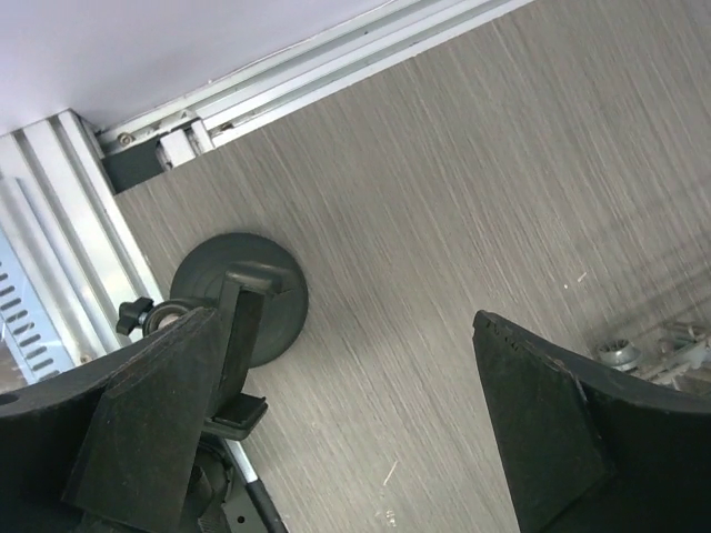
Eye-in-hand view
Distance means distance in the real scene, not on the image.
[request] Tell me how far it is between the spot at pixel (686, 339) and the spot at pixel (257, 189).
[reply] The distance is about 37.9 centimeters.
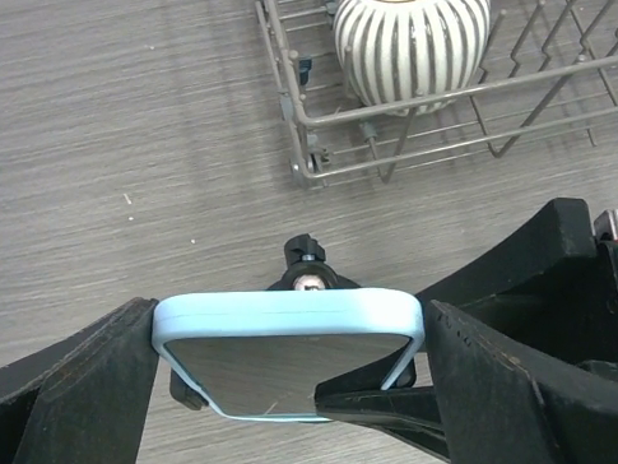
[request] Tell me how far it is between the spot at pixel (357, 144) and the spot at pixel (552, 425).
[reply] The distance is about 35.6 centimeters.
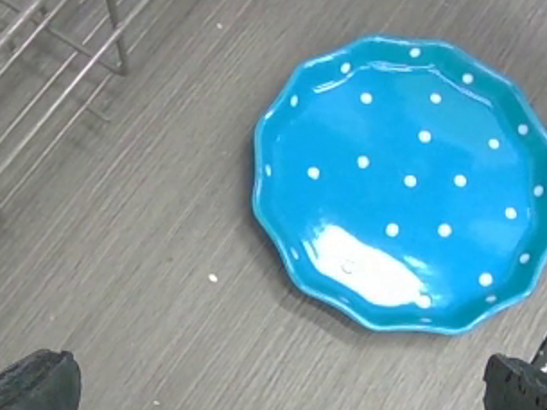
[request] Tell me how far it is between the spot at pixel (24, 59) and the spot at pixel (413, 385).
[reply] The distance is about 31.4 centimeters.
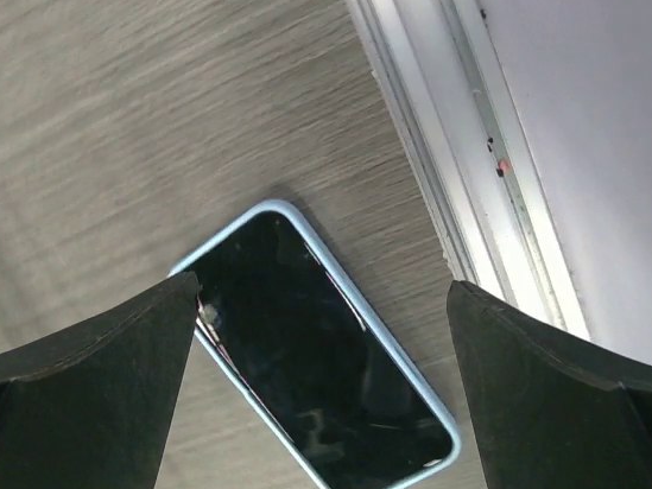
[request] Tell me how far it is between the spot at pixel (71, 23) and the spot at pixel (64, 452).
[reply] The distance is about 19.6 centimeters.
